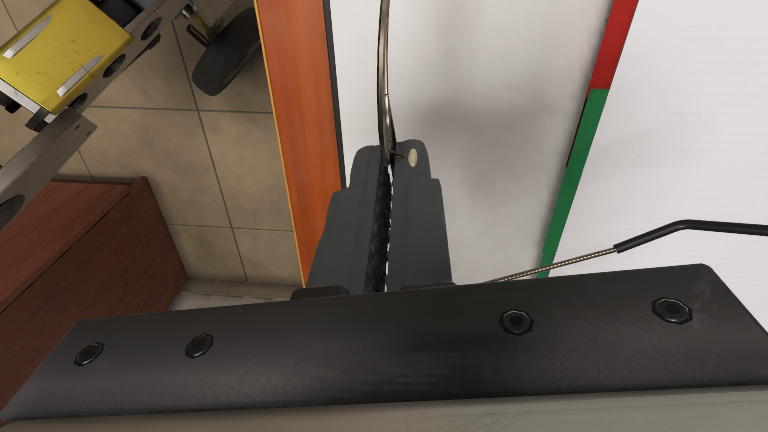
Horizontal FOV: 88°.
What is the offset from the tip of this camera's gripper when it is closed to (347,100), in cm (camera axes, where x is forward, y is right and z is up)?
(7.9, -2.5, 4.8)

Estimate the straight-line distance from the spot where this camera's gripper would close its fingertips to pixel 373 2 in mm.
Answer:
100

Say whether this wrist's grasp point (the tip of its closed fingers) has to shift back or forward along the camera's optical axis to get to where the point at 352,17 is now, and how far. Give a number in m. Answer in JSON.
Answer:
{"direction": "forward", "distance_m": 0.052}

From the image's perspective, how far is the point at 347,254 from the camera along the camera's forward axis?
0.097 meters

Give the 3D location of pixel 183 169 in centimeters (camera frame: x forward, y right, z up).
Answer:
(118.2, -59.1, 13.7)

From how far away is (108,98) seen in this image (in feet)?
3.492

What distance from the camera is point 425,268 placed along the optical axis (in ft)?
0.290

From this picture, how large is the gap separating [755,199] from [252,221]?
48.23 inches

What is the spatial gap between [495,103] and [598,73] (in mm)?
52

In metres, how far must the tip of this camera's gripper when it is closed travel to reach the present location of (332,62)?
0.098

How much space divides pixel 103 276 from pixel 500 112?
1.173 m

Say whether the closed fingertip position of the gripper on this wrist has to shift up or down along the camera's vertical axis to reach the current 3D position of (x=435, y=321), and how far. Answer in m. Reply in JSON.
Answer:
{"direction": "down", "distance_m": 0.035}

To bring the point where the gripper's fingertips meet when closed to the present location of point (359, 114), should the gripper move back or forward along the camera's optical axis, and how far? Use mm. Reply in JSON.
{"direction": "forward", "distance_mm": 84}

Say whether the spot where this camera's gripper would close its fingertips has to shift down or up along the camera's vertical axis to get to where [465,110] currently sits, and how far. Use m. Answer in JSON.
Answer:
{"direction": "up", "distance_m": 0.041}

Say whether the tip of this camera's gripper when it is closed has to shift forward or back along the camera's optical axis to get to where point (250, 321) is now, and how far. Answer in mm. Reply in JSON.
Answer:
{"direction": "back", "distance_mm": 83}

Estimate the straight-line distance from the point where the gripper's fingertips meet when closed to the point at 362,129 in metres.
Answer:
0.097

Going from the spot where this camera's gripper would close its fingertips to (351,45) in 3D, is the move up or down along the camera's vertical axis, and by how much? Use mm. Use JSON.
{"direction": "up", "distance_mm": 71}

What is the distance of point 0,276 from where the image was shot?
846 mm

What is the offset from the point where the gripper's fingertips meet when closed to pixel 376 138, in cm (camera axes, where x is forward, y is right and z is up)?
(9.2, -0.8, 2.8)

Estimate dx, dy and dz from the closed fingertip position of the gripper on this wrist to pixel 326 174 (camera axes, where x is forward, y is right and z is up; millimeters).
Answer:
(113, -42, 9)
